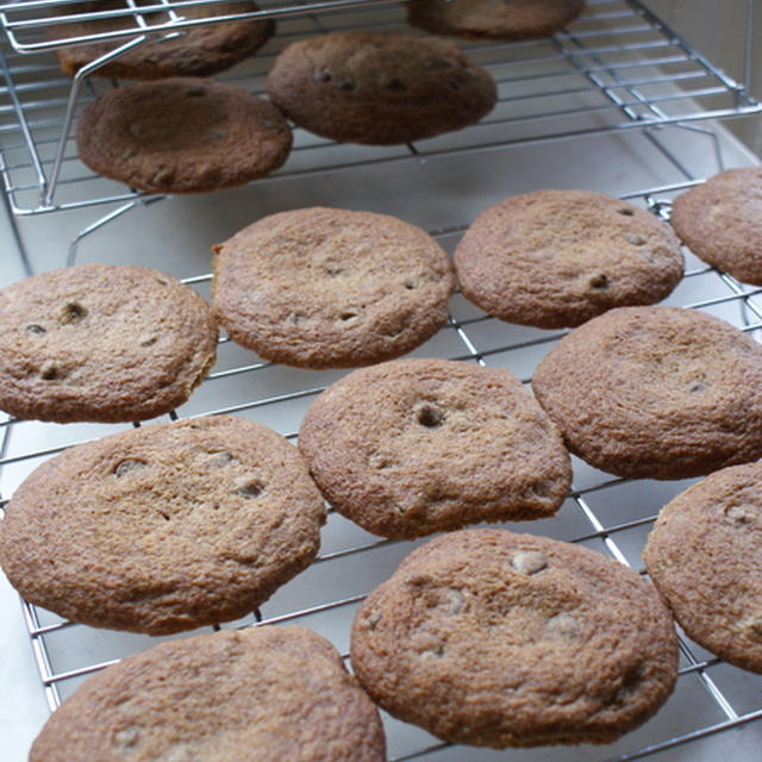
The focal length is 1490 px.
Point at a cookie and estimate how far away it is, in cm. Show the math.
Position in the image: (516, 642)
Endpoints: (354, 630), (675, 654)
Size in the image = sqrt((675 - 354)^2 + (654 - 630)^2) = 322 px
Real size ≈ 8.3 cm
Depth = focal length * real size / size in the image = 1490 * 8.3 / 322 = 38.4 cm
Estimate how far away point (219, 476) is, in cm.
42.6
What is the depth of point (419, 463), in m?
0.428
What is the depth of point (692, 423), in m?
0.442
